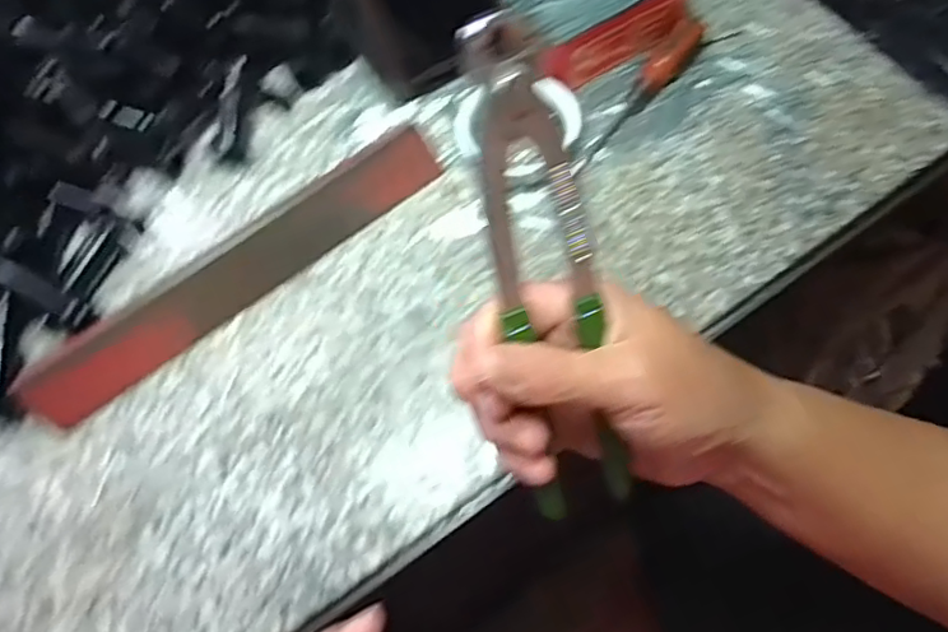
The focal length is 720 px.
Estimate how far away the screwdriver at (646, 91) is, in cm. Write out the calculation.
Edges: (705, 26), (576, 155)
Actual size across the line of sight: about 11.8 cm
Size in pixels = sqrt((705 - 576)^2 + (155 - 26)^2) = 182 px
Distance = focal length * actual size / size in pixels = 720 * 11.8 / 182 = 46.7 cm
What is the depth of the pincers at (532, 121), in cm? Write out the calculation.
Edges: (494, 12), (625, 495)
Actual size across the line of sight: about 18.2 cm
Size in pixels = sqrt((625 - 494)^2 + (495 - 12)^2) = 500 px
Distance = focal length * actual size / size in pixels = 720 * 18.2 / 500 = 26.2 cm
